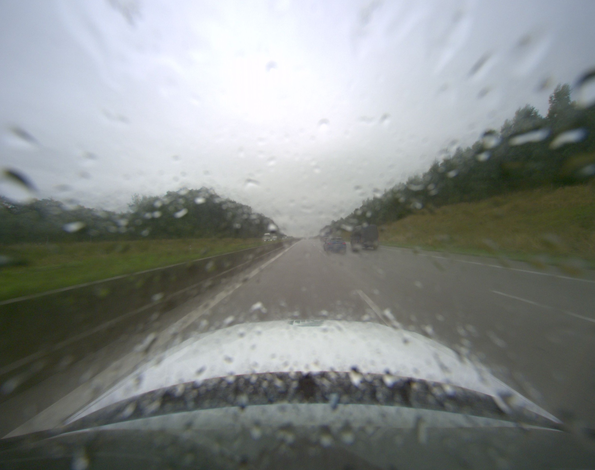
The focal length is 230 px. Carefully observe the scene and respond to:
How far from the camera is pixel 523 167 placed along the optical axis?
35.0m

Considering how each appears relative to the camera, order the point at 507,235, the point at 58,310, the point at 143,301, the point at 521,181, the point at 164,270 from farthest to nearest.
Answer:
the point at 521,181
the point at 507,235
the point at 164,270
the point at 143,301
the point at 58,310

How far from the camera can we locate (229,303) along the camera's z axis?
210 inches

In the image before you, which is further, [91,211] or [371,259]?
[91,211]

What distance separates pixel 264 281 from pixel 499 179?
47787 mm

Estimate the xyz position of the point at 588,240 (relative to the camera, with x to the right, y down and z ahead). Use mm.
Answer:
(16602, 330, 12473)

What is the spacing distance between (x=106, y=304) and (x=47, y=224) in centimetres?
4659

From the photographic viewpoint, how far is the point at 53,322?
2.79 meters

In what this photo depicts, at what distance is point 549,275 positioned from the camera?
7908 millimetres

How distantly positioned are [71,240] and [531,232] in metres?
56.9

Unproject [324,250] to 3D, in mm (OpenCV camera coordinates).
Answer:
(2231, 1230, 18298)

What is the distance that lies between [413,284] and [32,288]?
795 centimetres

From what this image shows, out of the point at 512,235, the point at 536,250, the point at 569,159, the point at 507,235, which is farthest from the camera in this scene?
the point at 569,159

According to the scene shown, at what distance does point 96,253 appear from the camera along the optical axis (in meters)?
29.8

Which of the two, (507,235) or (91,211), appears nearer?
(507,235)

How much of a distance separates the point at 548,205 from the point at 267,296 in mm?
26865

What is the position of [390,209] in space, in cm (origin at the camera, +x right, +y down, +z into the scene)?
(2567, -698, 6151)

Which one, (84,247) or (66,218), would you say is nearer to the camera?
(84,247)

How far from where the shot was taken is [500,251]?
1695 centimetres

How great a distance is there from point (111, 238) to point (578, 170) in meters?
73.4

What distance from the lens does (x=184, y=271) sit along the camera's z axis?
5.72m

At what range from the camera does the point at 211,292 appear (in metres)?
6.37

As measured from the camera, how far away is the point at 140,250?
118 ft
